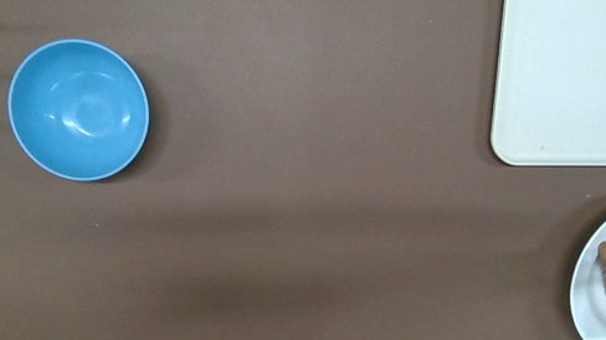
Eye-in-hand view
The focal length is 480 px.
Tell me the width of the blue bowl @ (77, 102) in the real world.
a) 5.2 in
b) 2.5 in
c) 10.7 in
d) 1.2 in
a)
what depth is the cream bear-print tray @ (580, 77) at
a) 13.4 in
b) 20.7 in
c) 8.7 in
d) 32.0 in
b)
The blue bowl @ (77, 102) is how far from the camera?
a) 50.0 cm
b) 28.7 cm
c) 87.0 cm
a)
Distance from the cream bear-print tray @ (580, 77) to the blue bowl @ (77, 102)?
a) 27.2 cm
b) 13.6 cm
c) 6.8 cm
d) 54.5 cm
d)
